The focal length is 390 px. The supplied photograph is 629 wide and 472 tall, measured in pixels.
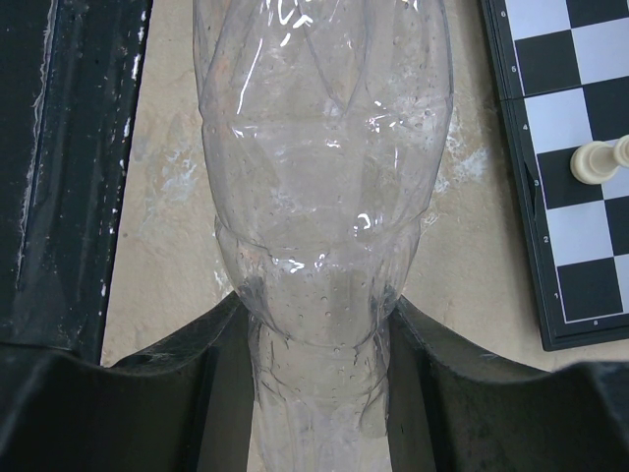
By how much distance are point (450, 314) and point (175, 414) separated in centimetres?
23.0

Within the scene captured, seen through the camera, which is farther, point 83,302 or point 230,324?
point 83,302

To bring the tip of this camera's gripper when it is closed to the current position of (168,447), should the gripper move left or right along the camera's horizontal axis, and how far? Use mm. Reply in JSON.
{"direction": "left", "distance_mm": 23}

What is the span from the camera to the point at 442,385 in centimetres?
6.2

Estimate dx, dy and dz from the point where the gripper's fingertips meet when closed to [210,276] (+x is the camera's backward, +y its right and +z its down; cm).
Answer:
(-11.9, -7.6, 0.6)

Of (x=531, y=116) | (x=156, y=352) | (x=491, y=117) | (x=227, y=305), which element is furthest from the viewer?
(x=491, y=117)

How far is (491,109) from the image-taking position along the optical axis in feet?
0.850

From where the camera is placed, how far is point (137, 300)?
0.271 metres

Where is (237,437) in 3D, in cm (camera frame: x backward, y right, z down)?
(-9.9, -2.2, 5.0)

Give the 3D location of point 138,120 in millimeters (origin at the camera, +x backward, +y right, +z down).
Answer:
(-271, -130, -86)

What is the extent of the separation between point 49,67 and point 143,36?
6.9 cm

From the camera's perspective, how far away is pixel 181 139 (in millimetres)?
270

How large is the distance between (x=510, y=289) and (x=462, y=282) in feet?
0.106

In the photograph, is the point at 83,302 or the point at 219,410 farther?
the point at 83,302

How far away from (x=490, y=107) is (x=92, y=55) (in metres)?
0.278

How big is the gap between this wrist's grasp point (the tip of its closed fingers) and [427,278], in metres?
0.133

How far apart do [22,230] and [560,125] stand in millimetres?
364

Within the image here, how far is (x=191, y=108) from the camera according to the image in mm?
269

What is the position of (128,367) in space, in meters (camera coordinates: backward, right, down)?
(-0.069, -0.035, 0.023)

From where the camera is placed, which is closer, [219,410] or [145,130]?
[219,410]

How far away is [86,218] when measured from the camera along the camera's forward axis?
269mm

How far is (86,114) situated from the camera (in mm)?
269

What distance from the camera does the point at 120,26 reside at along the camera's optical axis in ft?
0.882

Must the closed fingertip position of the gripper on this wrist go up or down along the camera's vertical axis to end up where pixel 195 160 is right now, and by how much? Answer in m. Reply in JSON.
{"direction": "up", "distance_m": 0.075}

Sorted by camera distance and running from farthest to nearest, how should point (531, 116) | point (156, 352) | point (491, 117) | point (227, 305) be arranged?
point (491, 117) > point (531, 116) > point (227, 305) > point (156, 352)

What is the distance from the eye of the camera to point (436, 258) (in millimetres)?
261

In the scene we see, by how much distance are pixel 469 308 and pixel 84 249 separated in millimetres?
269
